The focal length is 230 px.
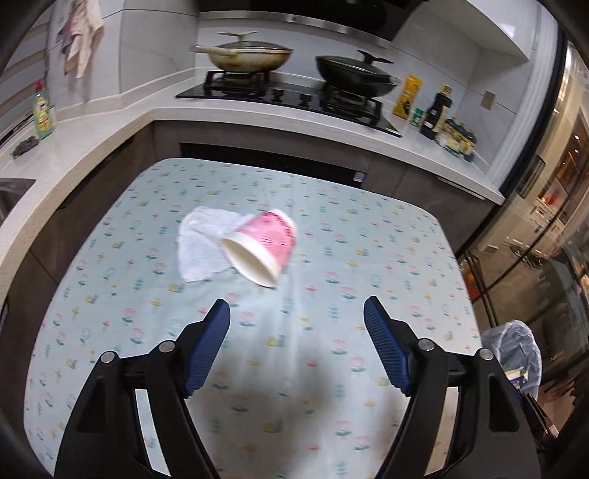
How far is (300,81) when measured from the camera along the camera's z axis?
0.903 m

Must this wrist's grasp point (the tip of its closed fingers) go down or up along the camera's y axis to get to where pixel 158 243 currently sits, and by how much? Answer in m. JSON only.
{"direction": "up", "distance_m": 0.029}

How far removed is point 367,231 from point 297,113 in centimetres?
40.5

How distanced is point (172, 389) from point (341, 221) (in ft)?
1.204

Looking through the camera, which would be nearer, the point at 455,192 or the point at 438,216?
the point at 455,192

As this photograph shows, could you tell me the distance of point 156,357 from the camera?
0.062m

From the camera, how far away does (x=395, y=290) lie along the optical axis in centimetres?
30.8

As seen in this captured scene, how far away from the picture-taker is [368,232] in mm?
383

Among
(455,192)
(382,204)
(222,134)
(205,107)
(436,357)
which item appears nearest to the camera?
(436,357)

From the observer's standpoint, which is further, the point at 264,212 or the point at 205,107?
the point at 205,107

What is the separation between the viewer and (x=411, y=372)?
6.2 centimetres

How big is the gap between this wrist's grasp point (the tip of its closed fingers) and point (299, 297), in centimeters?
15.1

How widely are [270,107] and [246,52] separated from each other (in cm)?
23.0

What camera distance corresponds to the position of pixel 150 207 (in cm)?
33.6

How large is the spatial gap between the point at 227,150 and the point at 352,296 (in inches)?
21.74

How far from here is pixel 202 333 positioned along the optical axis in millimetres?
81

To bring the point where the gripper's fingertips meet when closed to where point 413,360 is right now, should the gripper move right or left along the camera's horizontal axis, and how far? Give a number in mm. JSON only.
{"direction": "right", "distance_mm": 44}

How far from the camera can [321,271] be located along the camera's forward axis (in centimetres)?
30.9

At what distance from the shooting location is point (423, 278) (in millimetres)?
334

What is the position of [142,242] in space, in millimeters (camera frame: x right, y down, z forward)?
(-231, 5, 286)

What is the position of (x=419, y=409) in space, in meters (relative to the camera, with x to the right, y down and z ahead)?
(0.035, 0.049, 0.043)

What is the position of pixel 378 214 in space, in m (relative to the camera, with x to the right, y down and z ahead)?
(0.166, -0.049, 0.428)

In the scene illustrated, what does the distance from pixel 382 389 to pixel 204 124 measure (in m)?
0.709

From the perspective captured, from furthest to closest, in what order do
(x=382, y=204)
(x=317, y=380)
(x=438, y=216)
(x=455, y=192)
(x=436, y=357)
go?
(x=438, y=216) > (x=455, y=192) > (x=382, y=204) > (x=317, y=380) > (x=436, y=357)

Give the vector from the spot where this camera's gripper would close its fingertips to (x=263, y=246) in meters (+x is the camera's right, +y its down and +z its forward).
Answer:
(-0.037, -0.026, 0.126)

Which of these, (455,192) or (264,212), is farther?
(455,192)

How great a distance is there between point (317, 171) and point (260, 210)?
1.178 feet
